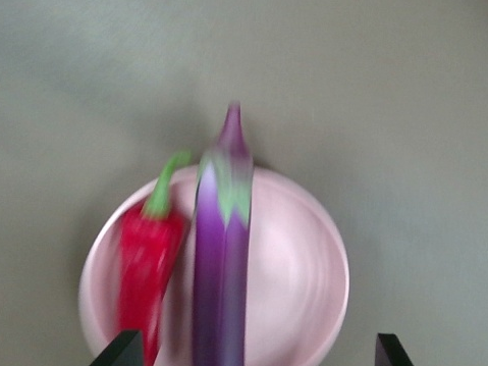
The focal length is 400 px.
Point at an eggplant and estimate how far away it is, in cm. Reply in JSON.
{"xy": [220, 295], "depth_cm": 25.6}
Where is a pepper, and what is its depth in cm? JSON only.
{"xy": [149, 263], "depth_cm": 26.8}
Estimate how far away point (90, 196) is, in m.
0.284
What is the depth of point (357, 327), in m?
0.355
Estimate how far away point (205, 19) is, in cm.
26.9
